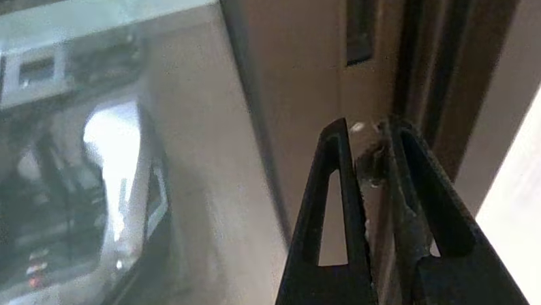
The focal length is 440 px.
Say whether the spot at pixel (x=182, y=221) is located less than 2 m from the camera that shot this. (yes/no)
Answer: Yes.
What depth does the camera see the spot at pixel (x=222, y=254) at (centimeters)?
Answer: Its depth is about 129.4 cm.
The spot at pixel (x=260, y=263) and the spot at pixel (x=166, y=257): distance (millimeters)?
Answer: Estimated: 273 mm.
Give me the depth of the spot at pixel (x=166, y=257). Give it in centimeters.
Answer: The depth is 131.2 cm.
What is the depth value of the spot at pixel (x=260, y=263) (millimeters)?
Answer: About 1264 mm from the camera.
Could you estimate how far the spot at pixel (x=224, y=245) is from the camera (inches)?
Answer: I'd estimate 51.5 in.
